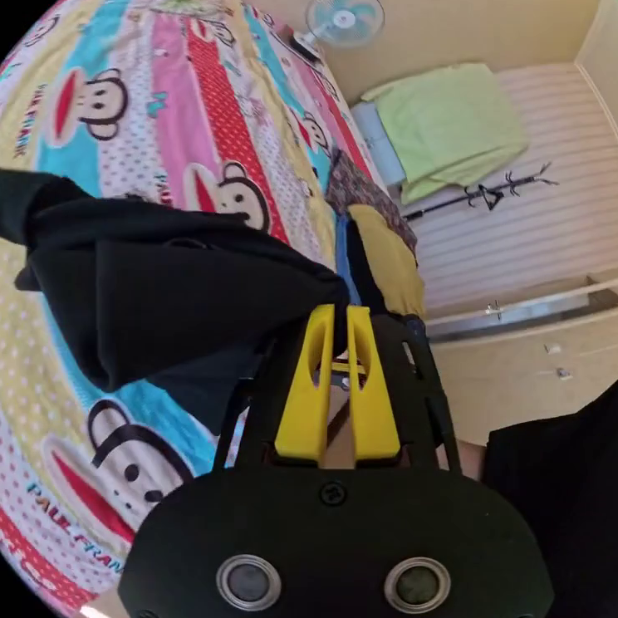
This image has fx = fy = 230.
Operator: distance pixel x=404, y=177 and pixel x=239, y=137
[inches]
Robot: 60.9 inches
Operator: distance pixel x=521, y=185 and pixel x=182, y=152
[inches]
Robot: 89.4 inches
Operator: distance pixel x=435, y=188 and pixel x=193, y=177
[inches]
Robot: 72.7 inches
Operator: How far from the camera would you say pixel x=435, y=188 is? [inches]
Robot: 60.7 inches
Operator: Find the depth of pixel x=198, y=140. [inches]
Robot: 13.3 inches
